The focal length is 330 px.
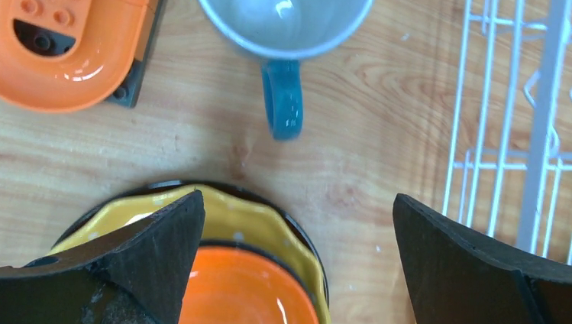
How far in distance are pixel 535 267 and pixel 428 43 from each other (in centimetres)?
23.1

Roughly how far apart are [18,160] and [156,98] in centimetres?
9.8

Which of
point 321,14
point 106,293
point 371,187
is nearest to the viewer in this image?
point 106,293

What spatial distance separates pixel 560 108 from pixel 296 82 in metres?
0.275

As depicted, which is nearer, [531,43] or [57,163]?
[57,163]

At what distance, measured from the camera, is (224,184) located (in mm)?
234

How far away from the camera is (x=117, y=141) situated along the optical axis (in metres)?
0.233

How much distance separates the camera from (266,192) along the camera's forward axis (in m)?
0.255

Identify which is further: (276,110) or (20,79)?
(20,79)

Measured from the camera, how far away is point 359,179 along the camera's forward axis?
0.266 meters

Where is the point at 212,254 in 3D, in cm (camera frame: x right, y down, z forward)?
(-4.4, 5.6, 20.3)

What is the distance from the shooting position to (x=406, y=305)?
0.290m

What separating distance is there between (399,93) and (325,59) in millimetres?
67

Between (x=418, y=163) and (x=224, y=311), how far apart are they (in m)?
0.188

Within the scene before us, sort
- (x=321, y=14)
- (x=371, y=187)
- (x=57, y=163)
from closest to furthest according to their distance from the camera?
(x=321, y=14) < (x=57, y=163) < (x=371, y=187)

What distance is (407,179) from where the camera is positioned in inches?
10.72

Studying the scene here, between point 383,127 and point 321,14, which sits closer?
point 321,14

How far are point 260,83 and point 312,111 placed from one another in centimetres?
4.4

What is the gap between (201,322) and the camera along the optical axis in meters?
0.220

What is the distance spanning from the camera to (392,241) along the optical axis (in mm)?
279

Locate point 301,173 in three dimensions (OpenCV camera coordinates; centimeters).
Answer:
(1.2, 0.9, 25.7)

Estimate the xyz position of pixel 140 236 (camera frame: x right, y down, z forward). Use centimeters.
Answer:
(-4.1, 2.1, 9.4)

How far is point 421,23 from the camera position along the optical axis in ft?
0.836
